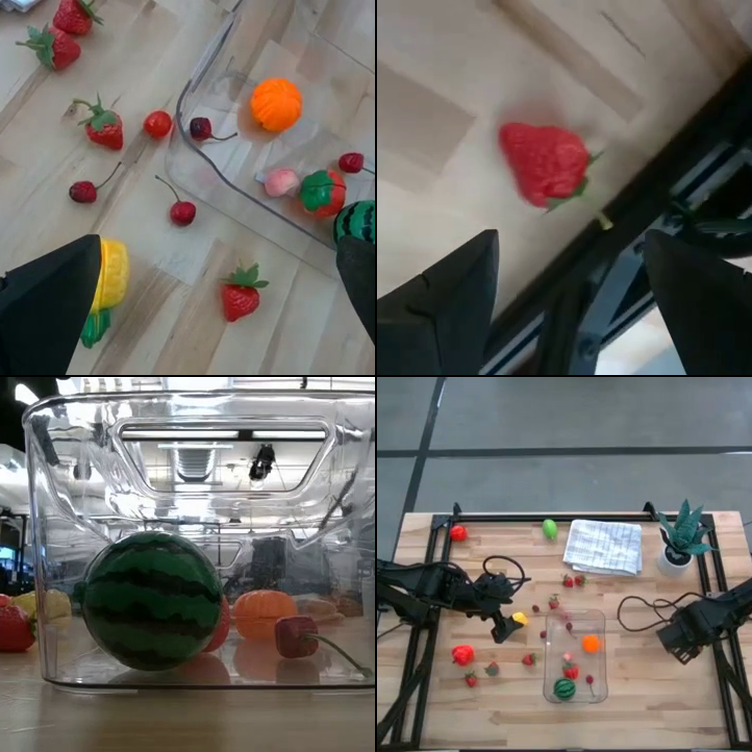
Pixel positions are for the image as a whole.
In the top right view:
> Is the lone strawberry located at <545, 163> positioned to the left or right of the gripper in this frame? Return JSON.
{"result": "left"}
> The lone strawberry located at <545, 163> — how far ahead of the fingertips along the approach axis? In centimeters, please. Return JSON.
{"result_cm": 2.1}
